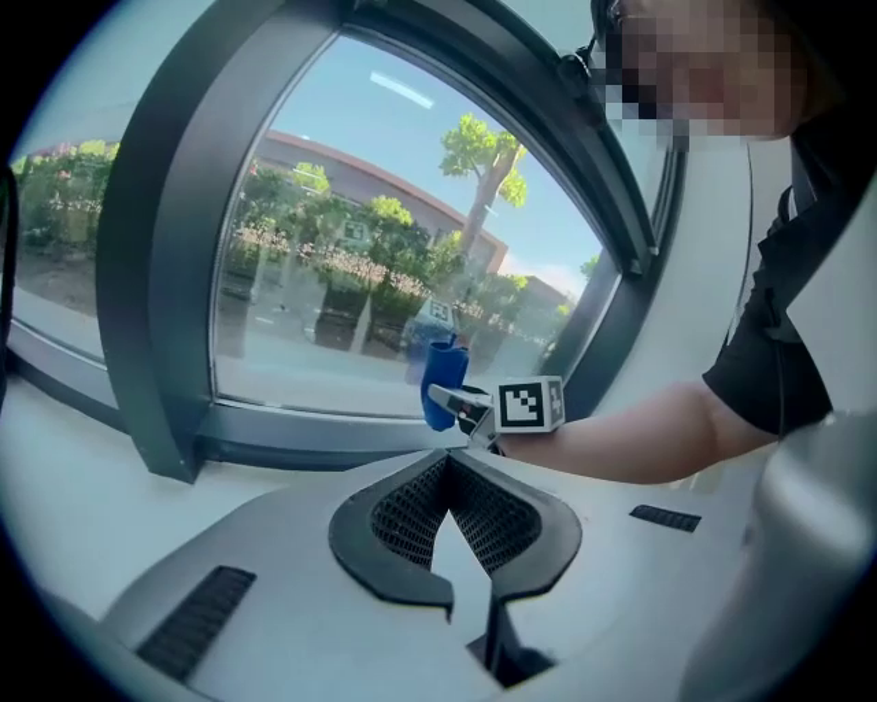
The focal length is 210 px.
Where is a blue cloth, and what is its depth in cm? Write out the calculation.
Location: (446, 359)
Opposite edges: (422, 380), (459, 387)
Span in the image = √((459 - 422)² + (387 - 380)²) = 38 px
Real span ≈ 6.2 cm
Distance from the camera = focal length × real span / span in the image = 210 × 6.2 / 38 = 34.3 cm
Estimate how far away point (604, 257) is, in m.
0.507
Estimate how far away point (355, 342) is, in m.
0.342
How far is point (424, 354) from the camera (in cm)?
41.5
